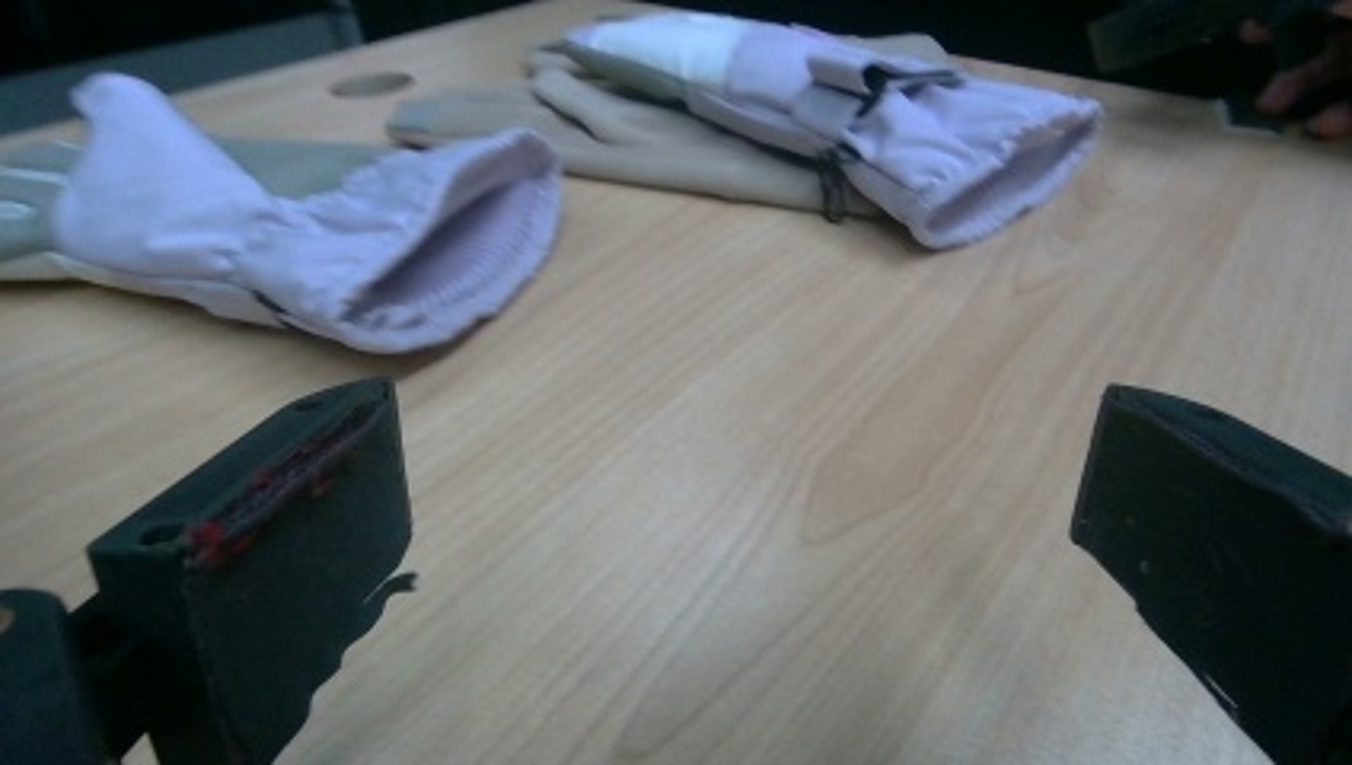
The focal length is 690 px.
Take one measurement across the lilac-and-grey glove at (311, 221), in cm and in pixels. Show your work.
True size ≈ 16.1 cm
Edge pixels: (61, 187), (544, 254)
Apparent size = √((544 - 61)² + (254 - 187)²) = 488 px
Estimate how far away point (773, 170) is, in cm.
28.1
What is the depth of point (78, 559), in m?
0.156
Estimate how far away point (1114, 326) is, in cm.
21.1
